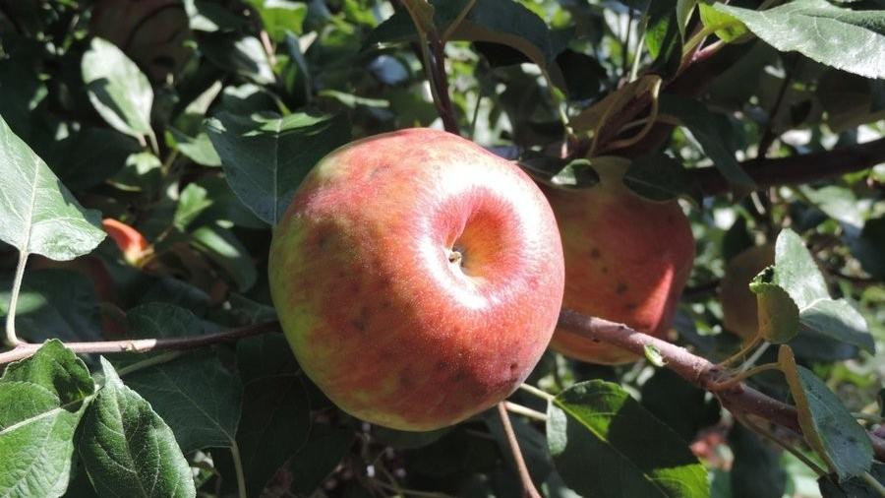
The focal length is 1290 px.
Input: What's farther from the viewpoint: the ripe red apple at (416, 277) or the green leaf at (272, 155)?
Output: The green leaf.
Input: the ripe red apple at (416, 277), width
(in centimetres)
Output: 7.3 centimetres.
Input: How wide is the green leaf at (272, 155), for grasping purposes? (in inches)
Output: 1.5 inches.
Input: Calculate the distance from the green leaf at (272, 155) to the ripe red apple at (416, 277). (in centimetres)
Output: 9.2 centimetres.
